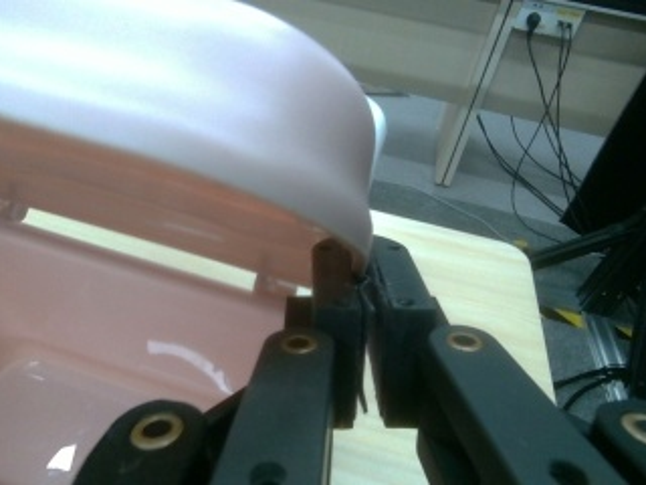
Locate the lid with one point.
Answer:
(138, 100)

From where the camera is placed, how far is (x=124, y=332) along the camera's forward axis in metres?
0.246

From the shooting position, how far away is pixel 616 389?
1.065 metres

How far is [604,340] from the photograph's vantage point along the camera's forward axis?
118.6cm

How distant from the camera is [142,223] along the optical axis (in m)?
0.181

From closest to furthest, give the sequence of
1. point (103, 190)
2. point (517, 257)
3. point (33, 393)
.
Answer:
point (103, 190) < point (33, 393) < point (517, 257)

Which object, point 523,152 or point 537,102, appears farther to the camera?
point 523,152

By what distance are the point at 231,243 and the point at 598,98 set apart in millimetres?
1493

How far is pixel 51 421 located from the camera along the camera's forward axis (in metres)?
0.263

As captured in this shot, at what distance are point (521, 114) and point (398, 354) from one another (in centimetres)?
154.9

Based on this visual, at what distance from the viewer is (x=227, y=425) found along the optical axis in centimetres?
6.2

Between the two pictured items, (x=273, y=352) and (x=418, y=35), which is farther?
(x=418, y=35)

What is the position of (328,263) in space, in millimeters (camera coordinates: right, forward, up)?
(1, 96, -5)

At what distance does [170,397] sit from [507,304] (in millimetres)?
287

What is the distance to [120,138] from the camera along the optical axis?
0.060 metres

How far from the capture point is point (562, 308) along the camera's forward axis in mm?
1250

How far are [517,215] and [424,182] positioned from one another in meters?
0.342

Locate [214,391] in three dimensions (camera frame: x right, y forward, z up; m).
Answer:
(-0.065, 0.264, -0.090)
